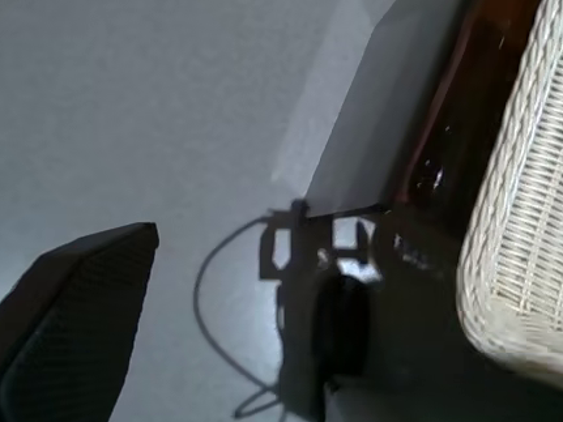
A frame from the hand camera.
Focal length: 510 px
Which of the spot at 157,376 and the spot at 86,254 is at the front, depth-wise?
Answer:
The spot at 86,254.
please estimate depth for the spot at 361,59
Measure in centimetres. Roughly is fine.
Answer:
62 centimeters.
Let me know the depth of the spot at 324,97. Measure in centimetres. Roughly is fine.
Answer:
62 centimeters.
